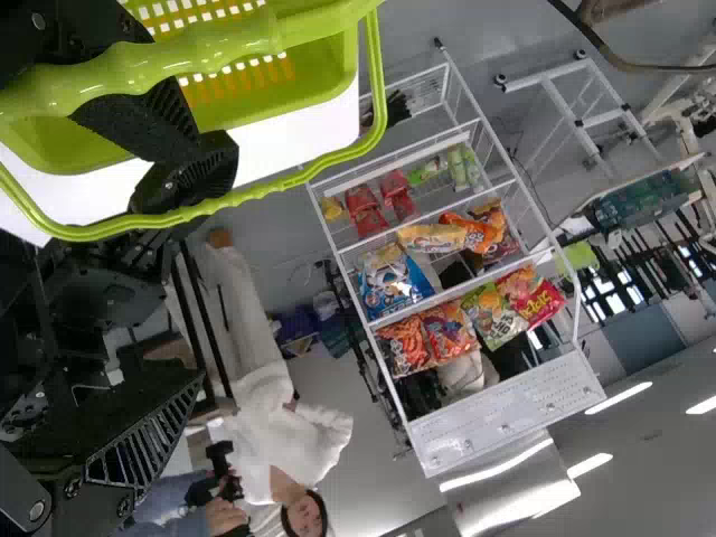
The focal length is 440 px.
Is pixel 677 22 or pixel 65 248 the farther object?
pixel 677 22

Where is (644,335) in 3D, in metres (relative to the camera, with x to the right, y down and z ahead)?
(5.800, 1.429, 8.775)

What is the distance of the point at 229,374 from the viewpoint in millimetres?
2120

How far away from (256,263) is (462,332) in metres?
1.816

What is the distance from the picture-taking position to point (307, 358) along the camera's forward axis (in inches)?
168.31

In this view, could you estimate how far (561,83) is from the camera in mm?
2318

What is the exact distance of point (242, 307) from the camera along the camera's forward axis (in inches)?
87.70

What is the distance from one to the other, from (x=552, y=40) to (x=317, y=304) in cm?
290.5

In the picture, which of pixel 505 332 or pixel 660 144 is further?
pixel 660 144

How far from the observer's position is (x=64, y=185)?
65.8cm

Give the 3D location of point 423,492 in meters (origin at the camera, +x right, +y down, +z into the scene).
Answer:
(0.536, 1.848, 3.529)

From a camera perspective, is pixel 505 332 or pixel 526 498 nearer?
pixel 505 332

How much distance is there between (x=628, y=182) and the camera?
1.840 metres

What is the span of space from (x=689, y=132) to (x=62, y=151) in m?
3.992

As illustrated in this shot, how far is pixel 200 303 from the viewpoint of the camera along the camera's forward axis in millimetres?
2086

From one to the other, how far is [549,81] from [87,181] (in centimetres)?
210.3

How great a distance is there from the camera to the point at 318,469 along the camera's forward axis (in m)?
1.925

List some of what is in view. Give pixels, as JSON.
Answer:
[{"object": "thick handle bar", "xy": [207, 57]}]
